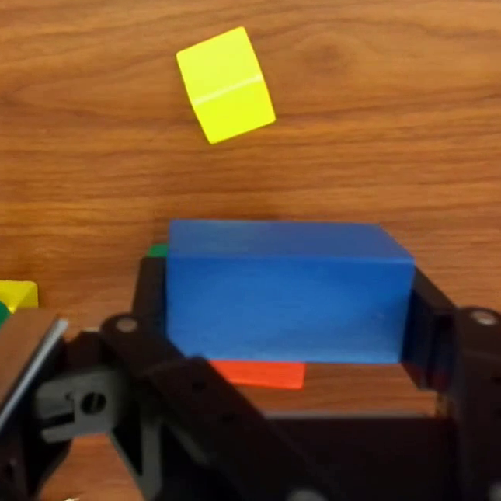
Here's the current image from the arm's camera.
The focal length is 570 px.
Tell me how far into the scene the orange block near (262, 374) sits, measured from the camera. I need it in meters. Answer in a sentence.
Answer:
Relative to the camera, the orange block near (262, 374) sits at a depth of 0.224 m.
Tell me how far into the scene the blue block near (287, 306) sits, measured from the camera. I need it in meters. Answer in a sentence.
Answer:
Relative to the camera, the blue block near (287, 306) sits at a depth of 0.144 m.
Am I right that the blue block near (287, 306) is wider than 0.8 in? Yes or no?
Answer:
Yes
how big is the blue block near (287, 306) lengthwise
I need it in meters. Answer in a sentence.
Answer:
The length of the blue block near (287, 306) is about 0.062 m.
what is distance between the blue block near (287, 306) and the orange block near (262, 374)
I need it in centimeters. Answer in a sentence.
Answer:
The distance from the blue block near (287, 306) to the orange block near (262, 374) is 8.8 cm.
